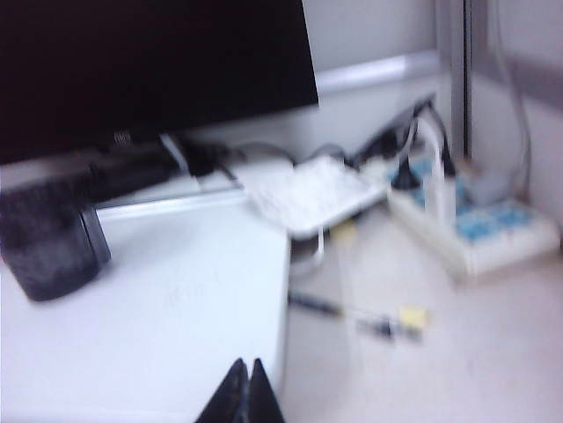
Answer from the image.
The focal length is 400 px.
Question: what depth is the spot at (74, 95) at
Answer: 52.6cm.

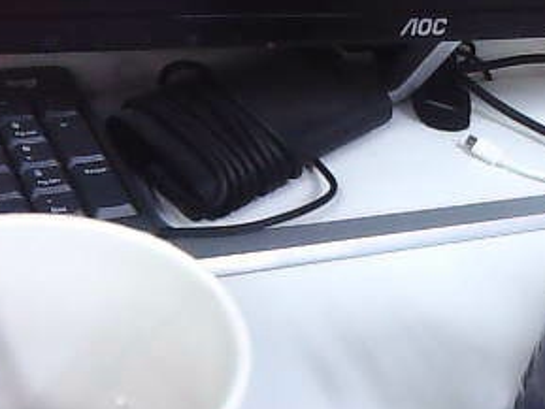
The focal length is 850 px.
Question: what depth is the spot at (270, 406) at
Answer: 32.6cm.

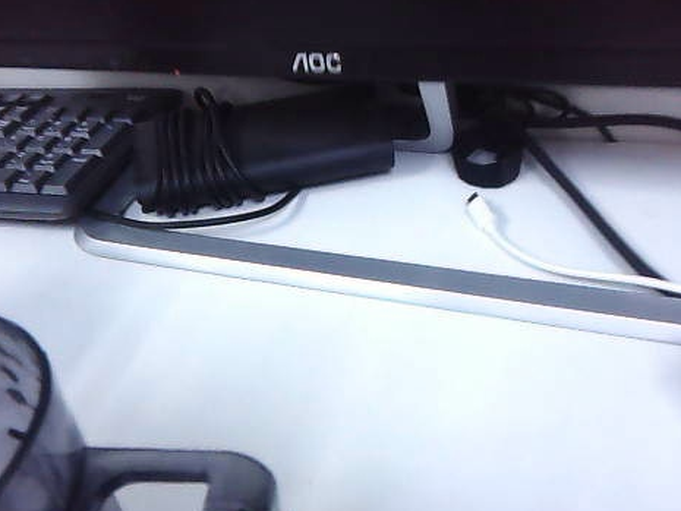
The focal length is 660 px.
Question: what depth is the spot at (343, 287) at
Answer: 31.4cm.

